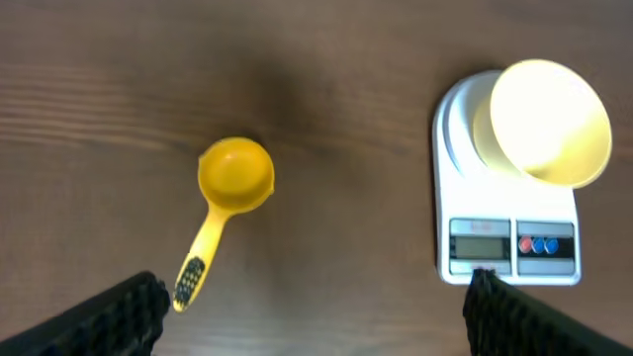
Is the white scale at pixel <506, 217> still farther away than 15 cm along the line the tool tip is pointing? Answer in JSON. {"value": true}
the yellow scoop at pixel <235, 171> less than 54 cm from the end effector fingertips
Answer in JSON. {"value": true}
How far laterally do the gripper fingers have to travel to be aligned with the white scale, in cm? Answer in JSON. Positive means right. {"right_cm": 19}
